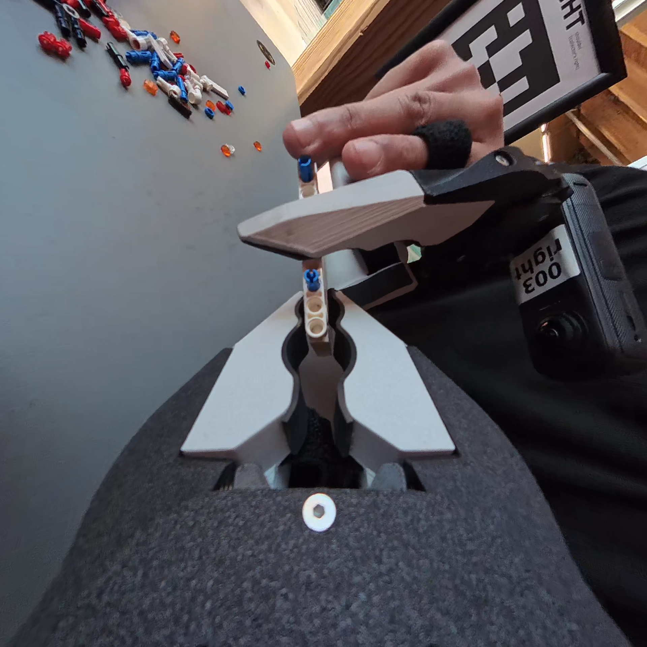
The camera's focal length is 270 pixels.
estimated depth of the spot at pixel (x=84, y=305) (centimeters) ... 11.4
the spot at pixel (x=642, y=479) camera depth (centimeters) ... 19.4
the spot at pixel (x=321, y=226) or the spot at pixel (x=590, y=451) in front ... spot at pixel (x=321, y=226)
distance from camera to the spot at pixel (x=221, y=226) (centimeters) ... 19.4
